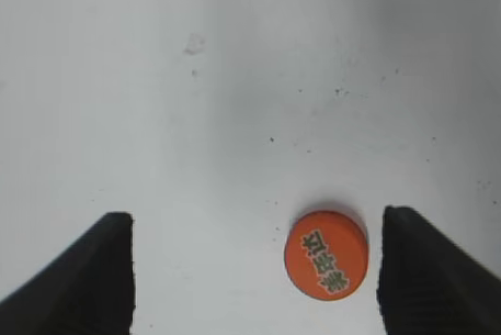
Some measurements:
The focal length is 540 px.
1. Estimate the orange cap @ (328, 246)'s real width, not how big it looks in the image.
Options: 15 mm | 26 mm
26 mm
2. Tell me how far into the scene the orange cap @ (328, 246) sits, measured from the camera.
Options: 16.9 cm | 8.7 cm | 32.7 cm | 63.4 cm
16.9 cm
